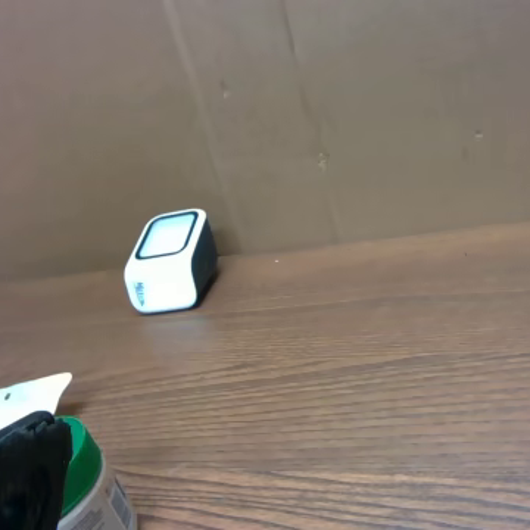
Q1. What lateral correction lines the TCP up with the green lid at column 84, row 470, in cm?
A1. 12.8 cm to the left.

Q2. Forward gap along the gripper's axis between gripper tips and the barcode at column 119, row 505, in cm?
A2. 12.9 cm.

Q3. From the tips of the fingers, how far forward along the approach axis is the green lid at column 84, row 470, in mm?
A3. 118 mm.

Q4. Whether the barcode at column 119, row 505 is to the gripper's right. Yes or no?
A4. No.

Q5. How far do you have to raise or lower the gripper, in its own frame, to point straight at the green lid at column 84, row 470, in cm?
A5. 14.2 cm down.

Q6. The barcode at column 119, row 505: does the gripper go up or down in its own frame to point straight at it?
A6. Down.

